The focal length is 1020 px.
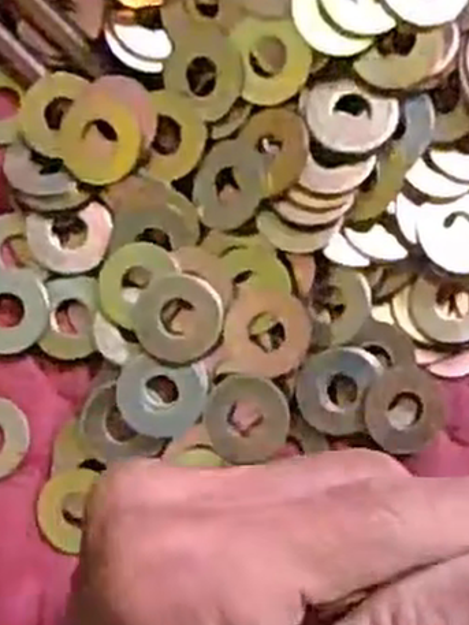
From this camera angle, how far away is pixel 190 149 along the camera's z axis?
0.298 metres

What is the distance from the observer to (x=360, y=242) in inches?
11.39

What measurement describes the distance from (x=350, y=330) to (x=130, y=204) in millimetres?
73

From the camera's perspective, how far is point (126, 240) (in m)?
0.299

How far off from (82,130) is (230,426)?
0.094 meters

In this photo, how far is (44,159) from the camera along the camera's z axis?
30.6cm

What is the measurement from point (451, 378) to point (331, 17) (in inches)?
4.10

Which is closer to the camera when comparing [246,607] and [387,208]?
[246,607]

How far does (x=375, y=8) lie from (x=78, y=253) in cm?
10.6

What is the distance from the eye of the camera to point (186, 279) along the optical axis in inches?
11.52

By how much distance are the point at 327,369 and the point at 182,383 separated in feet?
0.139

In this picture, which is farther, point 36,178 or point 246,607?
point 36,178

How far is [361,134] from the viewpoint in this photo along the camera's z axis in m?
0.283

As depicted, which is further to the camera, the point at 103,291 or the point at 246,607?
the point at 103,291

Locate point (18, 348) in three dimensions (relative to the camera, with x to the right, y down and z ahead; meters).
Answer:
(-0.063, 0.011, 0.299)

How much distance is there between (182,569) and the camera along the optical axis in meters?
0.171

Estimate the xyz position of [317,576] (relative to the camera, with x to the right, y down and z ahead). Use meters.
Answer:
(0.015, 0.048, 0.179)

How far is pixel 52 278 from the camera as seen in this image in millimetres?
302

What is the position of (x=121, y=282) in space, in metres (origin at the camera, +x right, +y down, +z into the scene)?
(-0.033, -0.008, 0.297)

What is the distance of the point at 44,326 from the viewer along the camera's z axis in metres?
0.299

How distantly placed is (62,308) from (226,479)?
0.115 m
